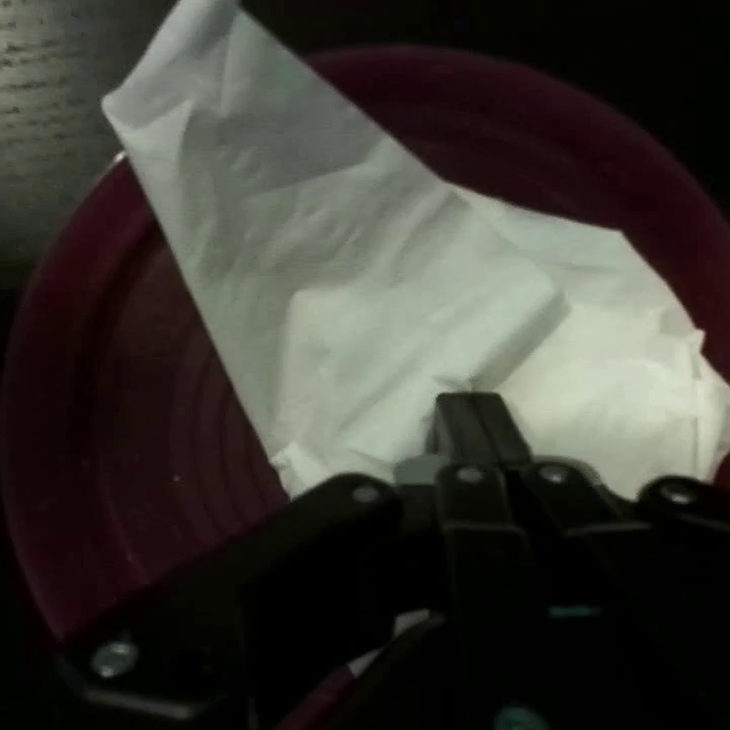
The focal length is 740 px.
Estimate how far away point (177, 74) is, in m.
0.156
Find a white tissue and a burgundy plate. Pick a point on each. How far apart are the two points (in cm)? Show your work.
White tissue: at (389, 290), depth ≈ 16.9 cm
Burgundy plate: at (137, 478), depth ≈ 19.3 cm
Offset across the image ≈ 7.8 cm
Depth offset = 19.3 − 16.9 = 2.4 cm
Distance = √(offset across the image² + depth offset²) = √(7.8² + 2.4²) = 8.2 cm
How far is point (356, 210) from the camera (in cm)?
16.5
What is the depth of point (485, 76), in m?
0.166
